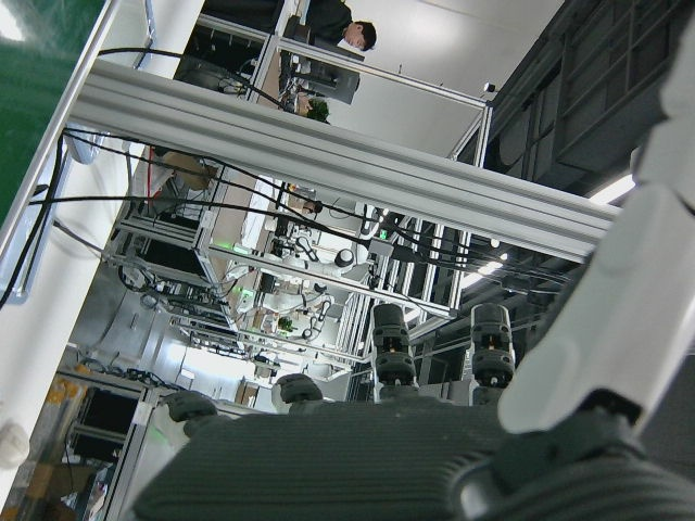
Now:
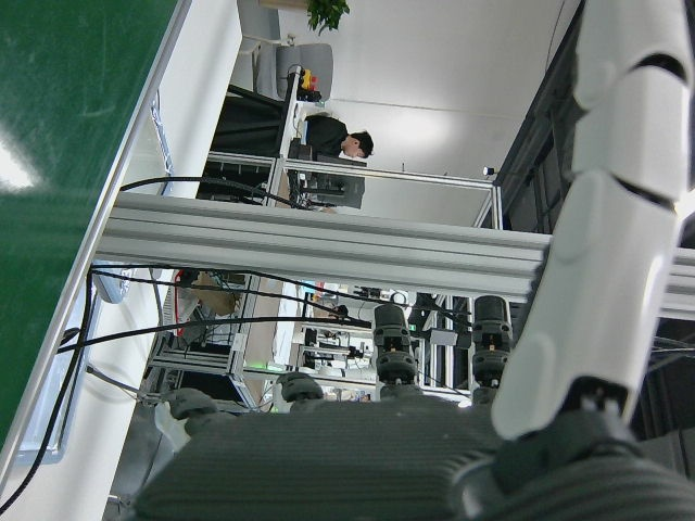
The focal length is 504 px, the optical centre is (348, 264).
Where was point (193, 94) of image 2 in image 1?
out of view
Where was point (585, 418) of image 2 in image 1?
on the gripper
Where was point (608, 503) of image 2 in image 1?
on the gripper
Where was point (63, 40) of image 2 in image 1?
out of view
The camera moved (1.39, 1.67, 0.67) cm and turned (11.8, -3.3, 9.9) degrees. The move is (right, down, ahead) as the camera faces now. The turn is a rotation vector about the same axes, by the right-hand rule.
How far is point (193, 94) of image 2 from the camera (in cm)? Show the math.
Match in image 1: out of view, so can't triangulate
Estimated depth ≈ 119.3 cm
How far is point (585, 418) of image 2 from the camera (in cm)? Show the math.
Match in image 1: it moves with the camera, so can't triangulate
Estimated depth ≈ 7.7 cm
